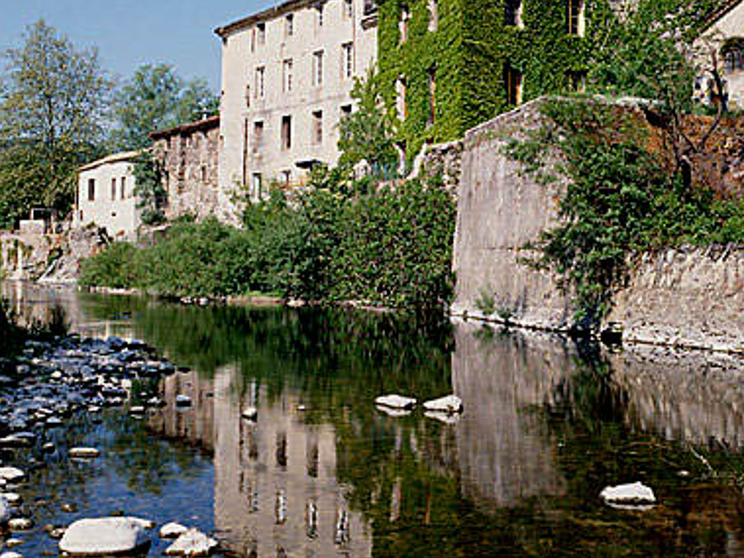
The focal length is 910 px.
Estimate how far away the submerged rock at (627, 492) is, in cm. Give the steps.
Endpoints: (599, 495), (654, 493)
Real size ≈ 38.6 cm
Size in pixels = √((654 - 599)² + (495 - 493)²) = 55 px
Depth = focal length × real size / size in pixels = 910 × 38.6 / 55 = 638.7 cm
